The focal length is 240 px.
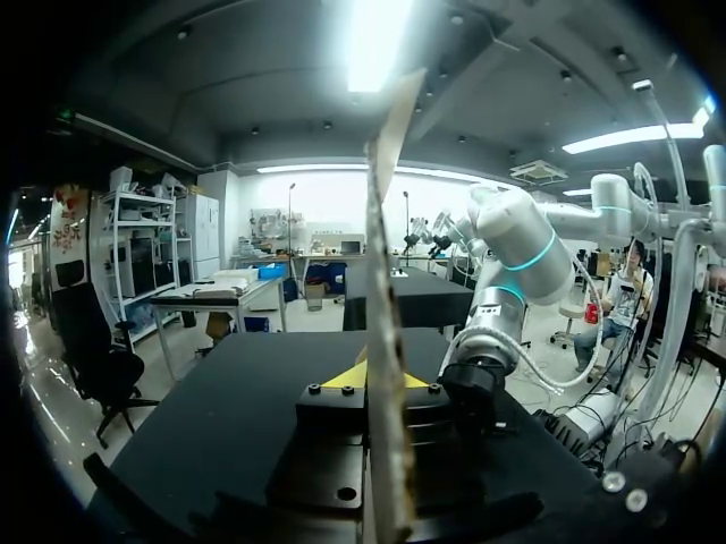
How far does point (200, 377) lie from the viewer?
0.411 meters

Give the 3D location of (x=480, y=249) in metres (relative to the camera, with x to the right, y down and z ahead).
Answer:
(0.675, -0.193, 1.397)

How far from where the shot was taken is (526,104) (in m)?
2.287

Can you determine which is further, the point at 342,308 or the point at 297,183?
the point at 297,183

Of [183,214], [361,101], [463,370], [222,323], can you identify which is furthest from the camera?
[361,101]

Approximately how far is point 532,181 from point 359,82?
438.2cm

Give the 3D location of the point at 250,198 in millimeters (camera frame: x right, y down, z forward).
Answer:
(-2471, -1634, 4128)

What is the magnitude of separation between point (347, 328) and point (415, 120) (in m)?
3.455

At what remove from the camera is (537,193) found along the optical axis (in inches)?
167.35

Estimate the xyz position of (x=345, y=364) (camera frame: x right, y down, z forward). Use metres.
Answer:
(-0.068, 0.203, 0.548)

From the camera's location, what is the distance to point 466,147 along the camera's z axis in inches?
166.42

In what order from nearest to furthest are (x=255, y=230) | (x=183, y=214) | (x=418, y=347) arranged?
(x=418, y=347)
(x=183, y=214)
(x=255, y=230)

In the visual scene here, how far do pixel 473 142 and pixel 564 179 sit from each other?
207.2 centimetres

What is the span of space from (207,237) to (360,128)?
10.899 feet

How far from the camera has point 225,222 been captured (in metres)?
3.590

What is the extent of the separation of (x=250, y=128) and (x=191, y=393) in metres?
4.665

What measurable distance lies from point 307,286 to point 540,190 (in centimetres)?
542.1

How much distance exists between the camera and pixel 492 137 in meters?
3.723

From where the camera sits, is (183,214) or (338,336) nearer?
(338,336)

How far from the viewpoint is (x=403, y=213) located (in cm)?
443.4

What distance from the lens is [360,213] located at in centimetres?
439.9

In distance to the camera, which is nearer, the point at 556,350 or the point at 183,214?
the point at 556,350

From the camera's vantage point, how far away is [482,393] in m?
0.220
